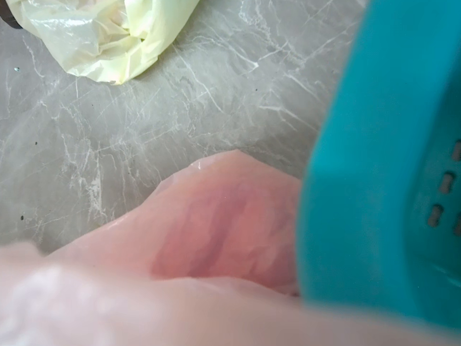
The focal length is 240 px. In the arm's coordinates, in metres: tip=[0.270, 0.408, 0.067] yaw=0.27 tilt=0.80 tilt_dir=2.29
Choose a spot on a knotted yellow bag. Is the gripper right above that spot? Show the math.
Knotted yellow bag: at (105, 23)
Going straight down, the gripper lands at: (238, 291)
Error right in the image ~ -0.081 m
Error up in the image ~ 0.167 m
Image right, in the arm's axes = (cos(yaw), sin(yaw)) = (cos(0.27), sin(0.27)) = (0.964, 0.267)
Image up, in the arm's axes = (-sin(yaw), cos(yaw)) = (-0.267, 0.964)
Move = error right * image right + error up * image up = -0.081 * (0.964, 0.267) + 0.167 * (-0.267, 0.964) = (-0.123, 0.139) m
New position = tip + move = (0.270, 0.408) + (-0.123, 0.139) = (0.147, 0.547) m
Length of the move = sqrt((-0.123)**2 + 0.139**2) = 0.186 m
Lined up (within 0.02 m)? 0.186 >= 0.02, so no
